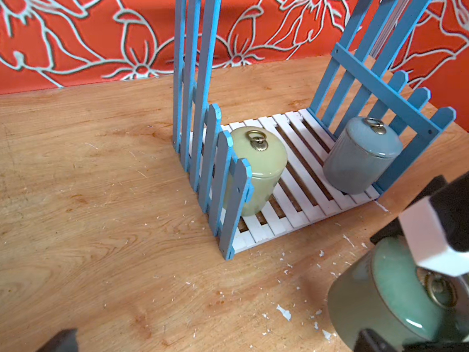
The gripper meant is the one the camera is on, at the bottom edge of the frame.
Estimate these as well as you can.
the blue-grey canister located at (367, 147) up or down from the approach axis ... Down
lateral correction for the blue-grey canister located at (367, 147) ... Right
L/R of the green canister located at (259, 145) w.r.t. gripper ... Right
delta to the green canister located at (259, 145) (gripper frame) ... 0.055 m to the right; 0.024 m down; 0.253 m forward
